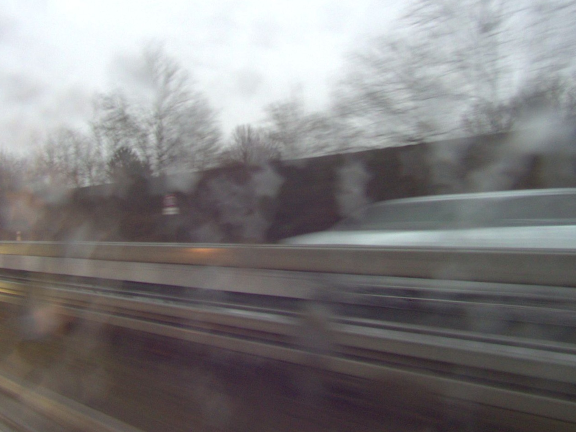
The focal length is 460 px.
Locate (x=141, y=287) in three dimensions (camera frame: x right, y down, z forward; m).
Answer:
(-3.31, 1.56, 9.97)

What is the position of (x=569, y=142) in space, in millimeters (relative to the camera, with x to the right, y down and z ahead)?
(11889, -3032, 21013)

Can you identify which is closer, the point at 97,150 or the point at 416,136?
the point at 416,136

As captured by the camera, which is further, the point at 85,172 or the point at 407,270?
the point at 85,172

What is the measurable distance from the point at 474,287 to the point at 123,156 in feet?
109

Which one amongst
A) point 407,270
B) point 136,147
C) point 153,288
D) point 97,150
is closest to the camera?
point 407,270

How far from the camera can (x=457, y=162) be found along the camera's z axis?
66.1 feet

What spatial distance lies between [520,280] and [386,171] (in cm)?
1900

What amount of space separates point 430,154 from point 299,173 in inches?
308

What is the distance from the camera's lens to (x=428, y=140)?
22528 mm

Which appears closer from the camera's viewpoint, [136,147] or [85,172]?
[136,147]

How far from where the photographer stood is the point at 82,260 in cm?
499

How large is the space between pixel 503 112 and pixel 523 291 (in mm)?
21618

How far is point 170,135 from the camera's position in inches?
1299

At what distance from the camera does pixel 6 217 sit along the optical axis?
45.4 metres

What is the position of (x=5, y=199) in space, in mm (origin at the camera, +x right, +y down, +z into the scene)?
(-32605, -1803, 49737)

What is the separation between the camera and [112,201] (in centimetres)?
3730

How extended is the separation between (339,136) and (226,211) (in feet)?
25.4

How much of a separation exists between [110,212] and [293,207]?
16718mm

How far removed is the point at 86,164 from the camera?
40.1 meters

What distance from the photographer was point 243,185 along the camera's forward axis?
25735mm

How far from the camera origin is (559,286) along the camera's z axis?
8.65ft

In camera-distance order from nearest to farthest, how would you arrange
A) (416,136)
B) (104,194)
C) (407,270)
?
1. (407,270)
2. (416,136)
3. (104,194)
